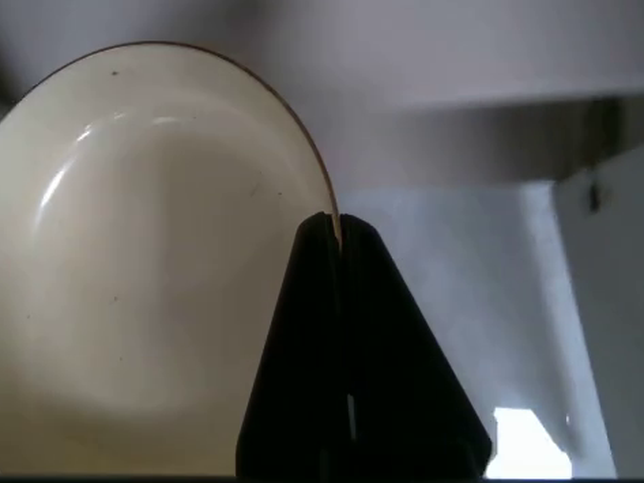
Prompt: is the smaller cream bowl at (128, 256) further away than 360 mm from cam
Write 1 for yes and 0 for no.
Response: 0

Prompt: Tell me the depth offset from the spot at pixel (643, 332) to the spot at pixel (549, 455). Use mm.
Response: 243 mm.

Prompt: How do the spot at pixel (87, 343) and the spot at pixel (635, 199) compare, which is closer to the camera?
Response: The spot at pixel (87, 343).

